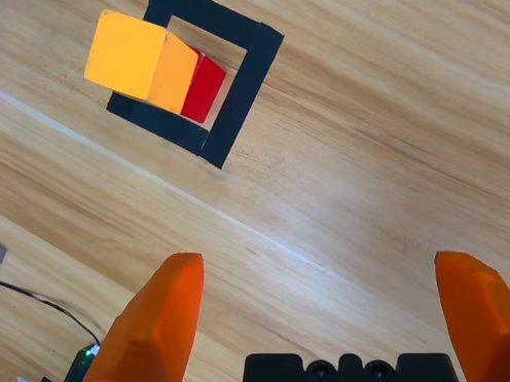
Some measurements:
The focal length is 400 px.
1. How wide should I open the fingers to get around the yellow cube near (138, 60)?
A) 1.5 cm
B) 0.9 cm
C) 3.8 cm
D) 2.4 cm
C
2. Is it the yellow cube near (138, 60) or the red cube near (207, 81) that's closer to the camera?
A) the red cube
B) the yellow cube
B
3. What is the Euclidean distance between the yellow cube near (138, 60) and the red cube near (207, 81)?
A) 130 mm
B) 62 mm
B
